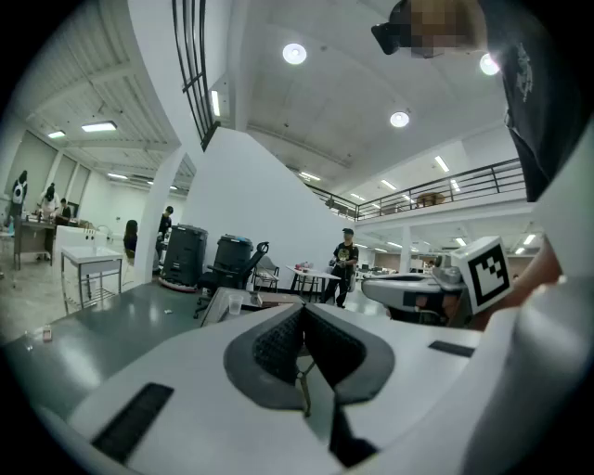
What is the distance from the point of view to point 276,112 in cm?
436.0

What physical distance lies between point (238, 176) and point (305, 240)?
7.166ft

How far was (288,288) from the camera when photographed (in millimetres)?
3182

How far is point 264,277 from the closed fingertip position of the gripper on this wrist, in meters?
2.301

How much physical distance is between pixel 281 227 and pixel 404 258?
11.867ft

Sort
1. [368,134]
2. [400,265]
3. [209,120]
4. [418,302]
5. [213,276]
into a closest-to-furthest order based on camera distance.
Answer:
[418,302]
[213,276]
[209,120]
[400,265]
[368,134]

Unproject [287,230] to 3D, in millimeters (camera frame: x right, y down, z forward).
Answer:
(-291, -161, 3255)

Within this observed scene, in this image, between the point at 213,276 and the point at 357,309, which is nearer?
the point at 213,276

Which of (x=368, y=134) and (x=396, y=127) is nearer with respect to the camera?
(x=396, y=127)

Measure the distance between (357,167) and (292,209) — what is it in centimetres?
503.7

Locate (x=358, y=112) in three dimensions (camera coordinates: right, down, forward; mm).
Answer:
(2060, -4372, 3733)

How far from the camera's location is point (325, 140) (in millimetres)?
5443

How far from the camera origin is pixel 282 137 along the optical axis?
18.016ft

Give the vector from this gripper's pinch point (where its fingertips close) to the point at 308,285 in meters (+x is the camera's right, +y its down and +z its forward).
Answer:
(0.208, 1.117, 3.205)

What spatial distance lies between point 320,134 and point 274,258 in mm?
5483

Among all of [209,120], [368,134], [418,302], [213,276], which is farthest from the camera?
[368,134]

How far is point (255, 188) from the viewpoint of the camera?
2981 millimetres

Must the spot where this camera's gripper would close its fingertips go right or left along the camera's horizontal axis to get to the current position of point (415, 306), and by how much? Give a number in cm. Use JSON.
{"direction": "right", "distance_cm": 14.0}

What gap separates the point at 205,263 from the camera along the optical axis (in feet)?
8.103

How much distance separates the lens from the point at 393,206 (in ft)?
16.339

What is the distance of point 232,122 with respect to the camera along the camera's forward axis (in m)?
3.681

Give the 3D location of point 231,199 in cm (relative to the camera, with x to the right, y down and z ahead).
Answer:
(-145.2, -80.1, 277.0)

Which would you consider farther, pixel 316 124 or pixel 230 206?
pixel 316 124

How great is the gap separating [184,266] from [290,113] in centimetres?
598.1

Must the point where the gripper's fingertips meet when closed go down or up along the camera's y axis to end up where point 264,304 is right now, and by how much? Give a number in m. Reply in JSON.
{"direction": "down", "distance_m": 0.357}

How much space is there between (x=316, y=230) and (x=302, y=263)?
3.097 ft

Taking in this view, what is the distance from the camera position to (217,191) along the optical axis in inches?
104.95
